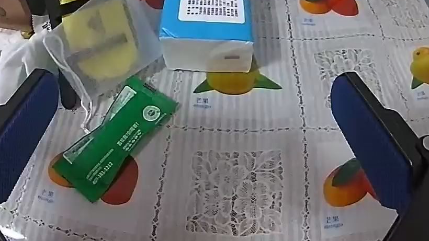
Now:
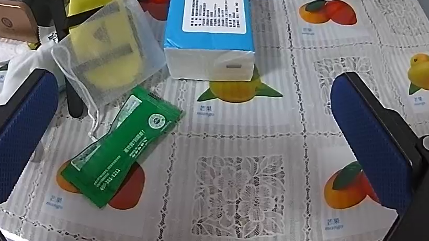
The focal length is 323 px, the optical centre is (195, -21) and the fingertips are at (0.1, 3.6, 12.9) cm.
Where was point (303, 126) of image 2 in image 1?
[303, 120]
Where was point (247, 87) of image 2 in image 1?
[245, 79]
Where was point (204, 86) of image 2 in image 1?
[201, 77]
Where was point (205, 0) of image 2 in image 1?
out of view
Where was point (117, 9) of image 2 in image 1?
out of view
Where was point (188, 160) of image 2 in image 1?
[184, 154]
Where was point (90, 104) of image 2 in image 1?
[83, 95]
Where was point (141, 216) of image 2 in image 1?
[134, 212]
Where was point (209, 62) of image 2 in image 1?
[205, 52]
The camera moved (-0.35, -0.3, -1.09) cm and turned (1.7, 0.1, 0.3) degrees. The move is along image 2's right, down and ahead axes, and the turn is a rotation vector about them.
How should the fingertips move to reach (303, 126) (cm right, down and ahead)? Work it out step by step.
Match in image 1: (303, 120)
Lens distortion: too large to triangulate
Depth by eye ≈ 28.4 cm
Right of the camera ≈ 10.7 cm
Down from the camera ≈ 14.5 cm
From the fingertips = (right, down, depth) - fingertips = (10.7, 14.5, 28.4) - (0.1, 3.6, 12.9) = (10.6, 10.9, 15.5) cm
If I closed now, would that point be between the fingertips? no
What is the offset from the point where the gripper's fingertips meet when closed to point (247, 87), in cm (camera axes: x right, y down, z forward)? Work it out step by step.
Match in image 1: (245, 79)
Lens distortion: small
Without the rotation = (245, 79) rotated by (-1.7, -0.1, -0.3) degrees = (245, 89)
Shift in x = 245 - 247 = -2 px, too small to triangulate
Depth by eye ≈ 32.8 cm
Right of the camera ≈ 5.5 cm
Down from the camera ≈ 11.5 cm
From the fingertips = (right, down, depth) - fingertips = (5.5, 11.5, 32.8) - (0.1, 3.6, 12.9) = (5.4, 7.9, 19.9) cm
If I closed now, would that point be between the fingertips? no
